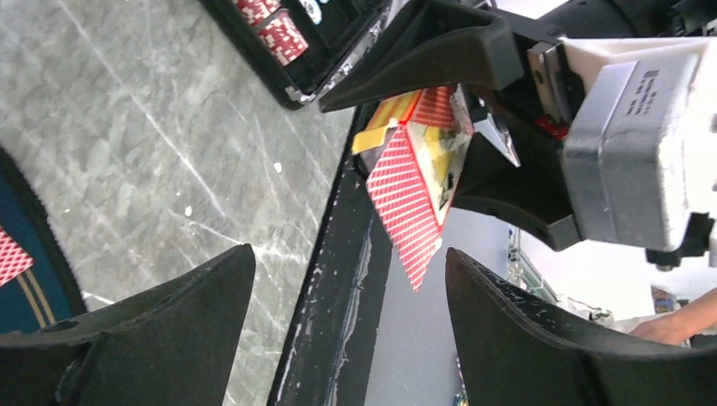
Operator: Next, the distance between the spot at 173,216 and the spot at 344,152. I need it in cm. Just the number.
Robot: 23.0
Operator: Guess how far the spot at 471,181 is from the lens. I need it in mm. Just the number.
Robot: 220
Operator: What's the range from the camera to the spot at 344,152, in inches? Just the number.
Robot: 19.4
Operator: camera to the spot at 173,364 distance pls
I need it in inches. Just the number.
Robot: 3.5
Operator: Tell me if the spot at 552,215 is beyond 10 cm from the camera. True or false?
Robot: True
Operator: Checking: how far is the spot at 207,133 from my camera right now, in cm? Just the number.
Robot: 35.1
